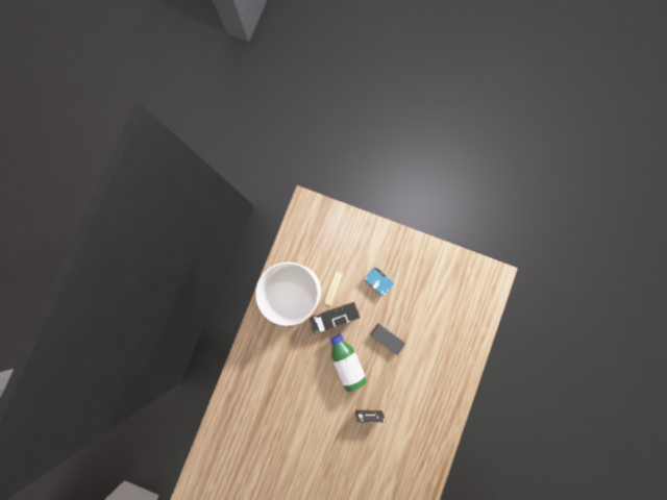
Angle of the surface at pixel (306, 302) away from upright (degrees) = 90
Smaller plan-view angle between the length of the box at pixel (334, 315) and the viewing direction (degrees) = 75
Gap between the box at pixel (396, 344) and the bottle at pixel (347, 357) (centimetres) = 4.9
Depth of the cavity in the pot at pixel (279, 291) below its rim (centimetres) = 10.0
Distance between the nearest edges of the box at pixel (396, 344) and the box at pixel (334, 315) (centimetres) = 4.6
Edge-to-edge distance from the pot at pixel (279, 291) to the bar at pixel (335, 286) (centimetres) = 1.4
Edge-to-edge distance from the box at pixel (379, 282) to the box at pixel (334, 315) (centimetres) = 5.6
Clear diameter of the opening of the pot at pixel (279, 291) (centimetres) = 12.8
